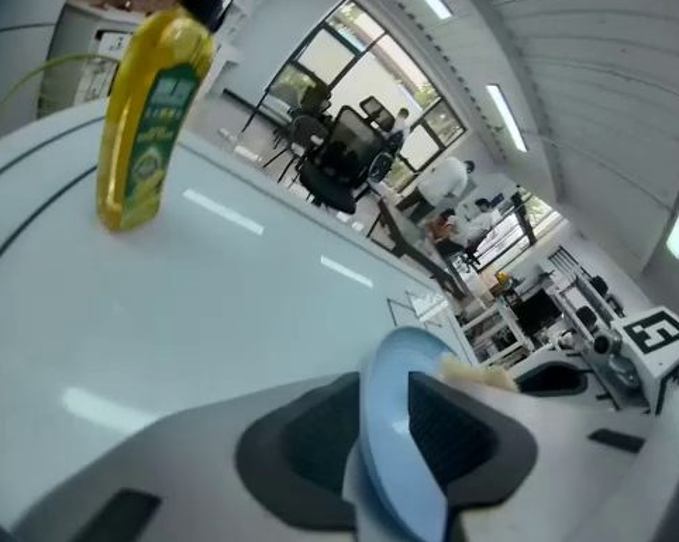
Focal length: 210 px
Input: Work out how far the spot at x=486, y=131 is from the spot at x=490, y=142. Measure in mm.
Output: 307mm.
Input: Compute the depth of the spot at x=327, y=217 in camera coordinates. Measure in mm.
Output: 399mm.
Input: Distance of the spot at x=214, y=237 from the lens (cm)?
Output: 20.6cm.
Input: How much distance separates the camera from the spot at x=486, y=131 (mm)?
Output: 3378mm.
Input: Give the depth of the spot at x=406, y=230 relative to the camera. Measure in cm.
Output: 142.6cm.
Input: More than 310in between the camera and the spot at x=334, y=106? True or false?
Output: False.
